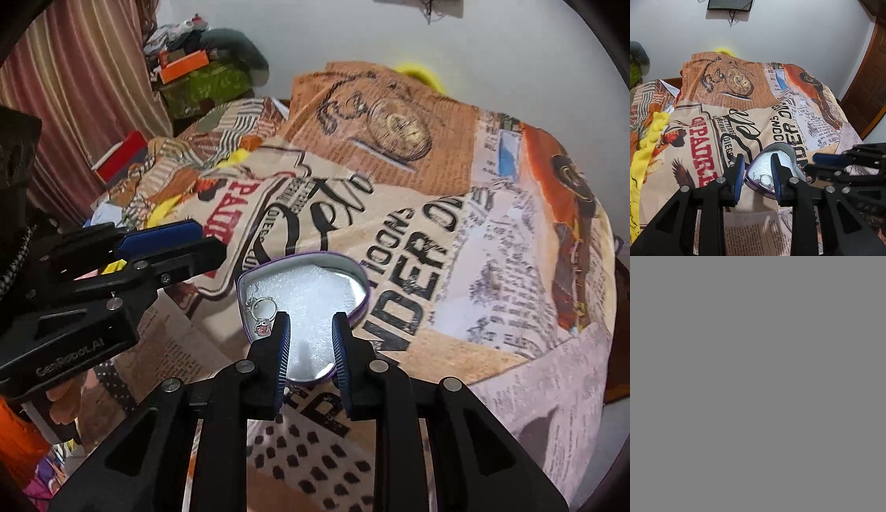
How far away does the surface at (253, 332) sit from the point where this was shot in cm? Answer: The surface at (253, 332) has a depth from the camera of 17.2 centimeters.
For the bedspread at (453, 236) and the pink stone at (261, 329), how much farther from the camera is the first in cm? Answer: How much farther the bedspread at (453, 236) is than the pink stone at (261, 329) from the camera: 3.8 centimeters.
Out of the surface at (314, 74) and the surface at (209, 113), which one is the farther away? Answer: Of the surface at (314, 74) and the surface at (209, 113), the one farther from the camera is the surface at (209, 113).
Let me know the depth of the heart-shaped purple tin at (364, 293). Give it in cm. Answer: The heart-shaped purple tin at (364, 293) lies at roughly 17.2 centimeters from the camera.
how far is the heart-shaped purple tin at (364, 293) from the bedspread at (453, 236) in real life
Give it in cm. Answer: As the crow flies, the bedspread at (453, 236) to the heart-shaped purple tin at (364, 293) is 12.2 centimeters.
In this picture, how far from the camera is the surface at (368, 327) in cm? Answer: Relative to the camera, the surface at (368, 327) sits at a depth of 18.7 centimeters.
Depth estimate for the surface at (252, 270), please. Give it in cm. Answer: The depth of the surface at (252, 270) is 19.1 centimeters.
